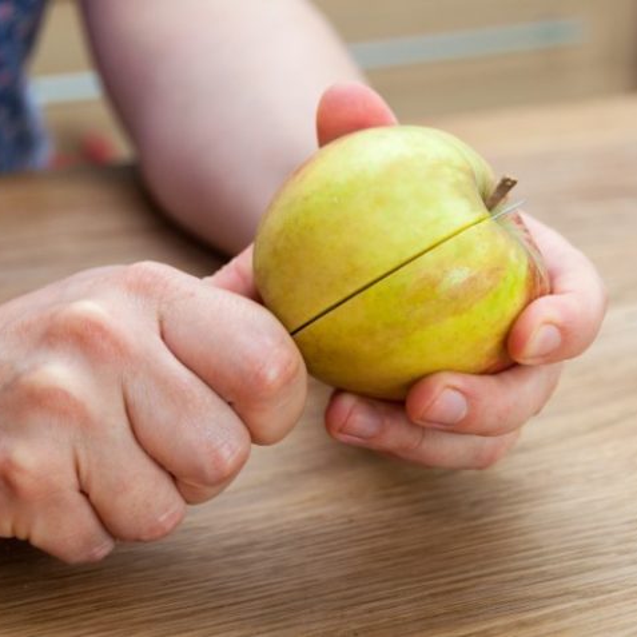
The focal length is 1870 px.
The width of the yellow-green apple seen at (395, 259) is 7.6 cm.
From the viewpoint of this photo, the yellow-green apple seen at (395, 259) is 47.8 cm away.
